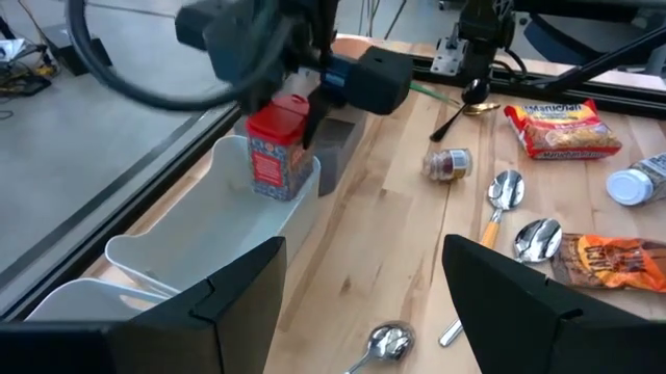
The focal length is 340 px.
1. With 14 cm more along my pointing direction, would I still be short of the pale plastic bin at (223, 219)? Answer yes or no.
yes
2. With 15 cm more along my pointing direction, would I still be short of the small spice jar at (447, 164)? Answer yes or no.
yes
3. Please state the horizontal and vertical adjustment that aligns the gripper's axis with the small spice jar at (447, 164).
13.8 cm right, then 6.6 cm down
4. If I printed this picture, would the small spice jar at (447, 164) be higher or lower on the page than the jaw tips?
higher
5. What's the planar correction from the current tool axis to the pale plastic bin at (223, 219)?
15.1 cm left, then 12.1 cm down
